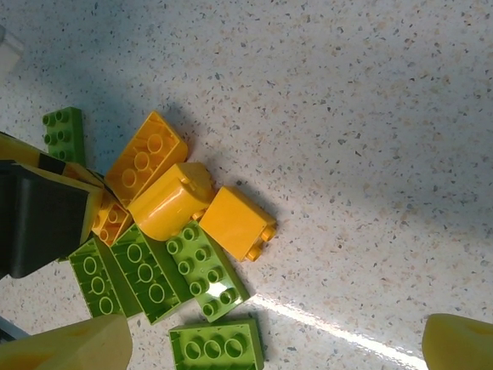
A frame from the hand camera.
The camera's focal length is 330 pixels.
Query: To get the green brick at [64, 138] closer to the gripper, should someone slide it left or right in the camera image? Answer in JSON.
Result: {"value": "right"}
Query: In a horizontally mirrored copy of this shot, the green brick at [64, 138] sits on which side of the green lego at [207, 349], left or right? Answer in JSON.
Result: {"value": "right"}
